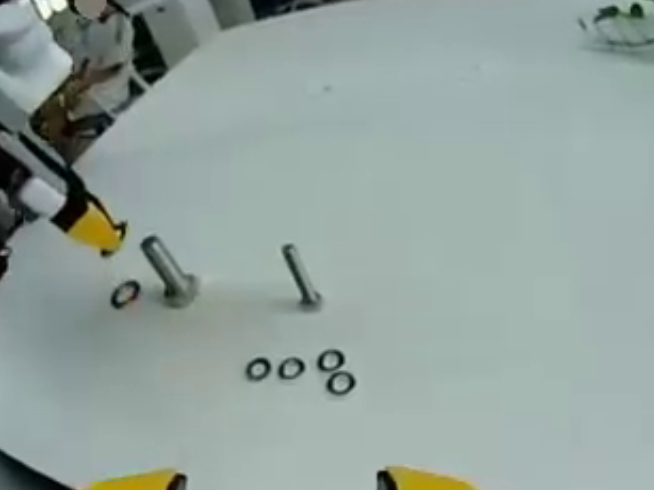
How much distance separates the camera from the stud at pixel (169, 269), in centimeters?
About 36.3 cm
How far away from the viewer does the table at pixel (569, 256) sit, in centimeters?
About 31.4 cm
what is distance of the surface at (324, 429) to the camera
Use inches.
About 10.5 in
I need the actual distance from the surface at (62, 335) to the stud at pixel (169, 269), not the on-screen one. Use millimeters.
About 156 mm
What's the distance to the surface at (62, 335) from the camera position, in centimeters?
About 39.5 cm
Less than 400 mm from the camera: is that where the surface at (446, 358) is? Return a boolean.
True
